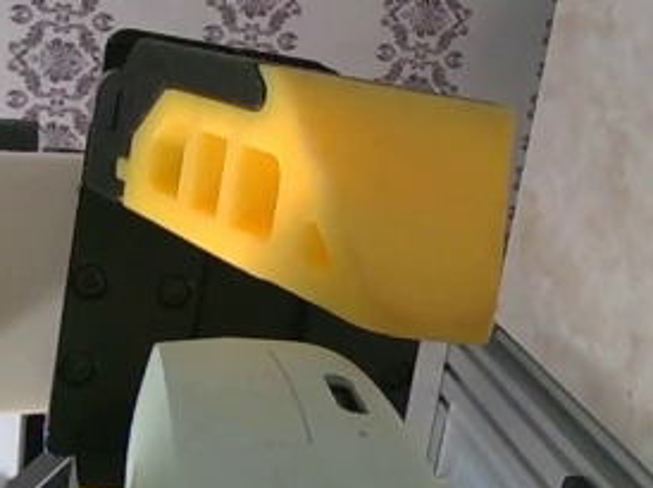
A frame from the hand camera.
Question: Estimate the extra distance from the camera to pixel (549, 451) compared with pixel (115, 455).
A. 25 centimeters
B. 47 centimeters
Answer: B

Question: For this image, determine the depth of pixel (344, 253).
A. 8 centimeters
B. 11 centimeters
Answer: B

Question: What's the z-distance of pixel (337, 482) from the camera?
A. 5 centimeters
B. 3 centimeters
C. 8 centimeters
D. 2 centimeters
Answer: C

Question: Find the distance between pixel (344, 253) and pixel (549, 451).
A. 57 centimeters
B. 310 centimeters
C. 101 centimeters
D. 177 centimeters
Answer: A

Question: If you measured from the camera, would pixel (22, 341) or pixel (351, 160) be closer?
A. pixel (351, 160)
B. pixel (22, 341)
Answer: A

